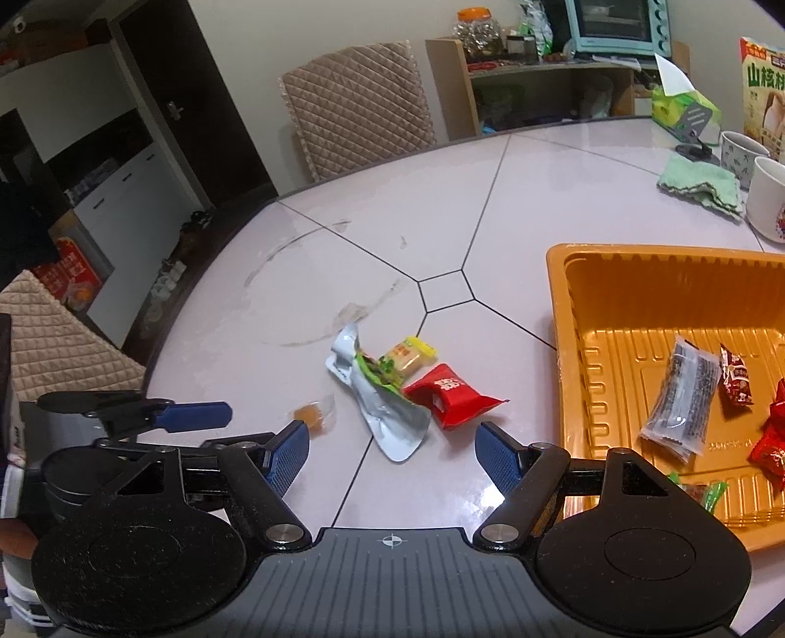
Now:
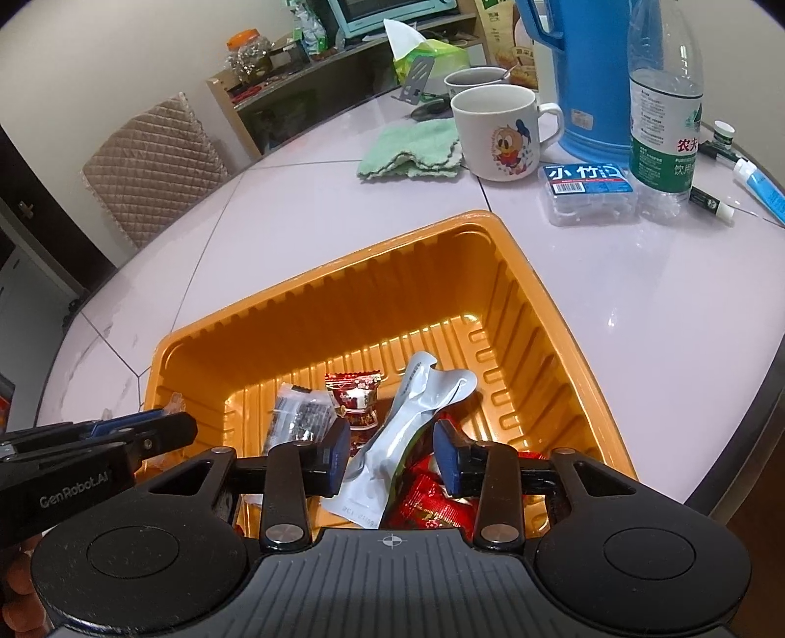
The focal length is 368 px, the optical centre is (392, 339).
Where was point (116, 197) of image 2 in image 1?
[310, 115]
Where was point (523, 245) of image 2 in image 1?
out of view
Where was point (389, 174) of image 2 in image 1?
[687, 196]
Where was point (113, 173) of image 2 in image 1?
[315, 92]
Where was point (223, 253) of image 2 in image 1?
[524, 198]
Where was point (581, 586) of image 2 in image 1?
on the gripper
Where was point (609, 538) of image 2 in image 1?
on the gripper
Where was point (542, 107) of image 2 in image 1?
out of view
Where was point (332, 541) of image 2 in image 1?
on the gripper
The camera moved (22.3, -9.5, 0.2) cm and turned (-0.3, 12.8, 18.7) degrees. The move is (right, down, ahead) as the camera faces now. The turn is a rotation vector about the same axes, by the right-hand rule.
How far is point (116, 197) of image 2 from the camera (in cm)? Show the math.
Same point in image 1: (310, 115)
Lens distortion: too large to triangulate
Estimated depth ≈ 88.3 cm
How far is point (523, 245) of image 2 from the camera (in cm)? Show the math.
Same point in image 1: out of view, so can't triangulate
Estimated depth ≈ 28.9 cm
